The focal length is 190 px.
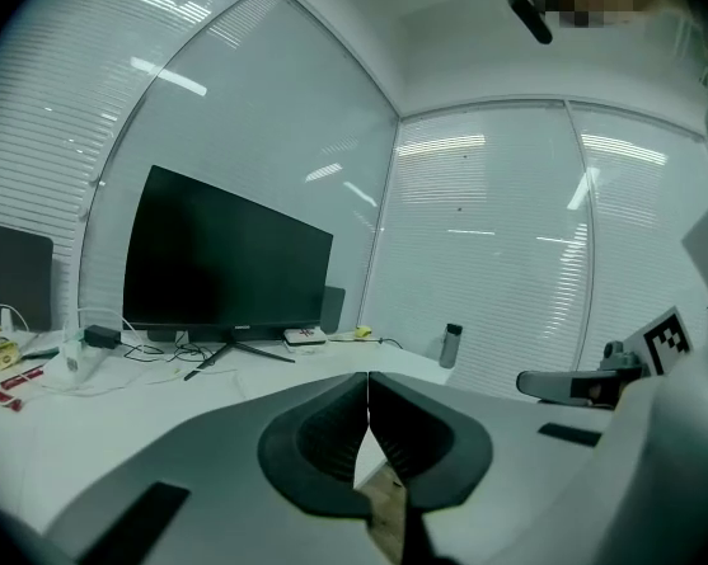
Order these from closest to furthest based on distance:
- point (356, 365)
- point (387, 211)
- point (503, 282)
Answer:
point (356, 365) → point (503, 282) → point (387, 211)

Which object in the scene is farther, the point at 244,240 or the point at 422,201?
the point at 422,201

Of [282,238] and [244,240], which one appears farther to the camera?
[282,238]

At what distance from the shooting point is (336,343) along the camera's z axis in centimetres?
87.5

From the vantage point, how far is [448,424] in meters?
0.048

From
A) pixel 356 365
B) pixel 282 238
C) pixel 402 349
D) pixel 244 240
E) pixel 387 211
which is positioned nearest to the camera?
pixel 244 240

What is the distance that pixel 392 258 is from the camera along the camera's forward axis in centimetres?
114.5

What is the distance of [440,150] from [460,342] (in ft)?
3.792

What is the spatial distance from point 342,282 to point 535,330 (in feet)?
3.251

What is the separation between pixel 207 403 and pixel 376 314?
966mm

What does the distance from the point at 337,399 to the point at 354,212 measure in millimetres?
1066

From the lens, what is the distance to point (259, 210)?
0.512 metres

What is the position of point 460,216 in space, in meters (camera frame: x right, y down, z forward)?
(0.565, -0.355, 0.903)

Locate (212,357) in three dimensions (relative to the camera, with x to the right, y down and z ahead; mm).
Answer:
(-401, 211, 461)

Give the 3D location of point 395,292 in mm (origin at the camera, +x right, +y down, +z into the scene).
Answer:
(245, 60, 1101)

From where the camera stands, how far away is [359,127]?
944mm

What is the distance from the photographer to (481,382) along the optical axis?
74.9 centimetres

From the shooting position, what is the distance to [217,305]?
0.454 metres

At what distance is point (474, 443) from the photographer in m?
0.038

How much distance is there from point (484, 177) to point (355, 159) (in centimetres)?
72.6

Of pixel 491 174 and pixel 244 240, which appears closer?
pixel 244 240

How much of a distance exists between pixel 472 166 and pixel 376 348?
3.719 ft

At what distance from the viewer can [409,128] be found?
1169 mm
